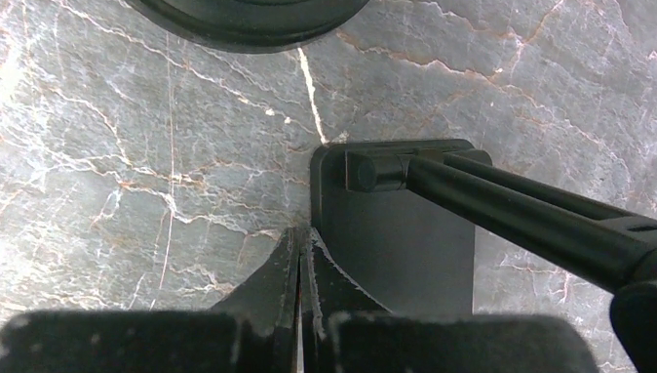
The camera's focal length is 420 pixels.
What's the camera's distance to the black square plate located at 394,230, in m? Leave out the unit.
0.168
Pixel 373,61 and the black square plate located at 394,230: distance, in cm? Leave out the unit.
6.6
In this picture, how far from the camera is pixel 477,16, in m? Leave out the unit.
0.176
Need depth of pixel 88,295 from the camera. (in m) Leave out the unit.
0.128
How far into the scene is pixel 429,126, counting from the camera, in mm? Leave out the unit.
173
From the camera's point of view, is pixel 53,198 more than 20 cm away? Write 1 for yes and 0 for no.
0
